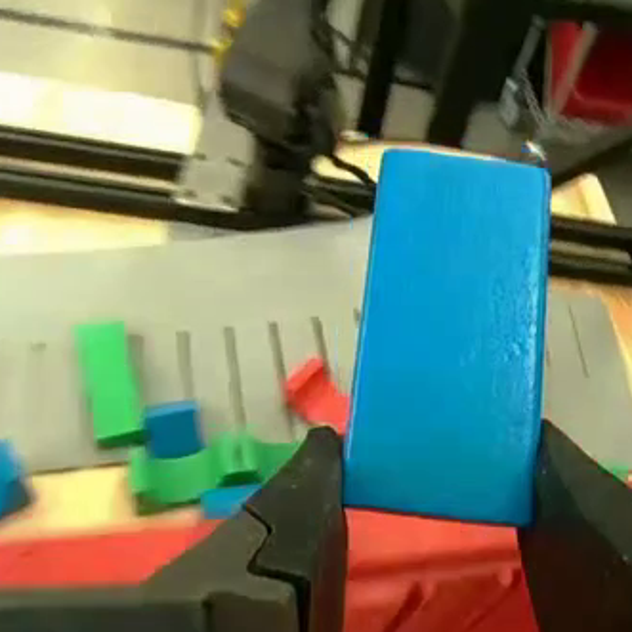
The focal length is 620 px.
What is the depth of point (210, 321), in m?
0.457
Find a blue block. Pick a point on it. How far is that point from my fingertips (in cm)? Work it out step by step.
Where the fingertips would meet: at (431, 457), depth ≈ 11.0 cm
Blue block: at (449, 333), depth ≈ 10.1 cm
Ahead = object depth − fingertip depth = 10.1 − 11.0 = -0.9 cm
Right of the fingertips ≈ 0.2 cm
Down from the fingertips ≈ -2.2 cm
Total distance = √(ahead² + right² + down²) = √((-0.9)² + 0.2² + (-2.2)²) = 2.4 cm
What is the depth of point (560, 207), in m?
0.654
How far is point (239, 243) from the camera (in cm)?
50.4
